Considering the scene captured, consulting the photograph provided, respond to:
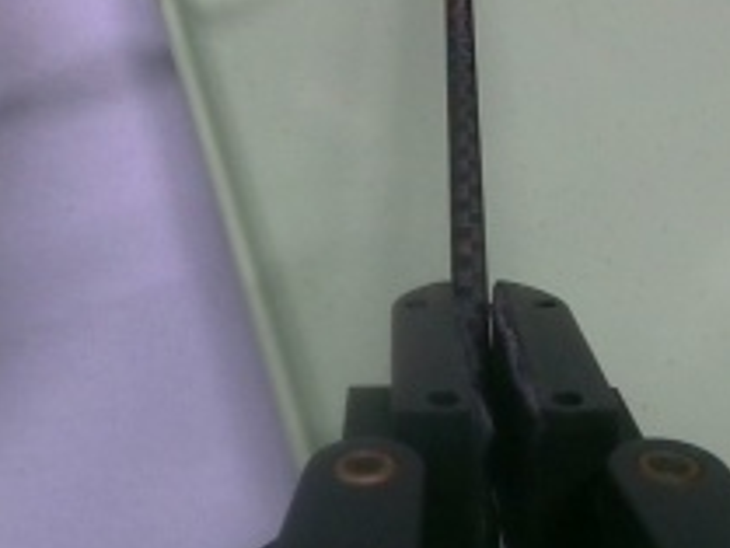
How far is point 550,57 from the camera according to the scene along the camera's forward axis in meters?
0.163

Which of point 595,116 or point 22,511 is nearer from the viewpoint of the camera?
point 22,511

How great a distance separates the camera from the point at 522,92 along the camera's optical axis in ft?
0.521

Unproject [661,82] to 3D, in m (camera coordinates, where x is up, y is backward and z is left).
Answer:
(0.043, -0.166, -0.066)

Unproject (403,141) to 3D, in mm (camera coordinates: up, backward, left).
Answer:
(26, -149, -8)

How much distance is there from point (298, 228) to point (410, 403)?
6.7 centimetres

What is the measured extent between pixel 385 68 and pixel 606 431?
0.331ft

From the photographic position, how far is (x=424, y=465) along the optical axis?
0.234 feet

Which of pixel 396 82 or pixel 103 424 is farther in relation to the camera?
pixel 396 82

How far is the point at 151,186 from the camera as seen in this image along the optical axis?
140 mm

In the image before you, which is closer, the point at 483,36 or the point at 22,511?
the point at 22,511

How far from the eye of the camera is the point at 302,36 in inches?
6.07

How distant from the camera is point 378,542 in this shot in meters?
0.061

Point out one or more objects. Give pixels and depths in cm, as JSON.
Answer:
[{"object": "chopstick", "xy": [462, 75], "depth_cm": 12.5}, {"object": "lavender tabletop", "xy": [43, 368], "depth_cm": 12.6}]

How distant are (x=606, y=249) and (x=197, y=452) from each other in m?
0.086

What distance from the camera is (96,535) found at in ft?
0.389

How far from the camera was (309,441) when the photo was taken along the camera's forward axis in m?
0.127

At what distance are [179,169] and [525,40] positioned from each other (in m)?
0.078
